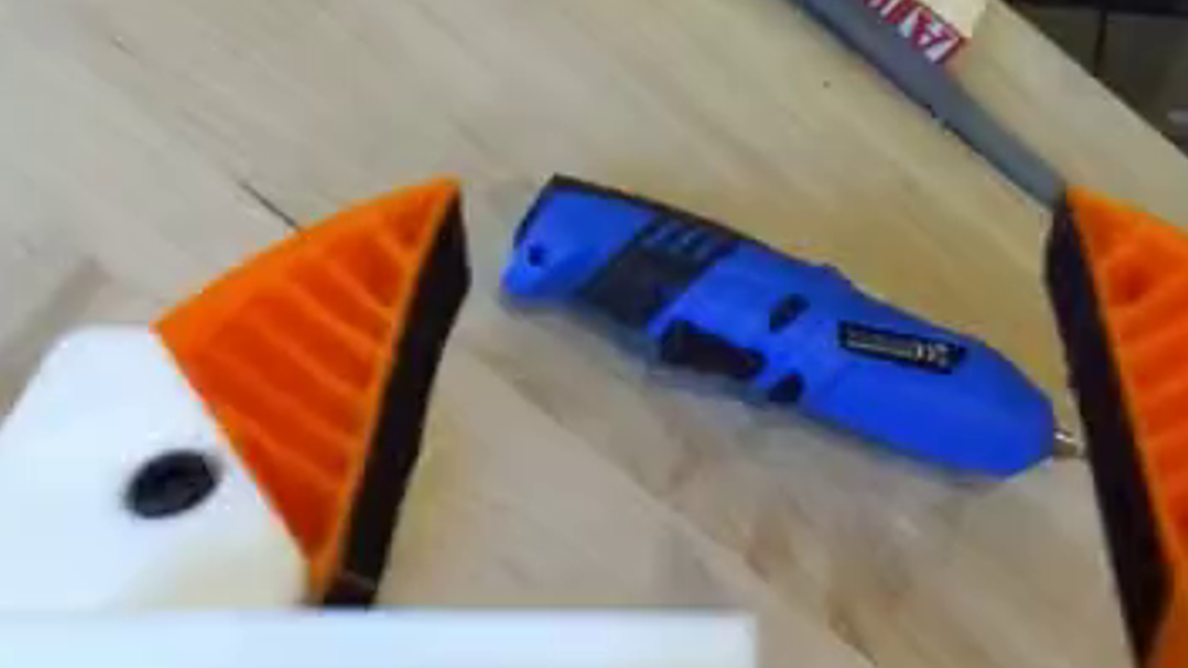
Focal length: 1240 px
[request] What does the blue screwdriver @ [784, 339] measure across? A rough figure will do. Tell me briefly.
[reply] In reality, the blue screwdriver @ [784, 339] is 5 centimeters wide.
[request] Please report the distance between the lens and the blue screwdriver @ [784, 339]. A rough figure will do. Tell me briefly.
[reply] Seen from the camera, the blue screwdriver @ [784, 339] lies at a depth of 40 centimeters.
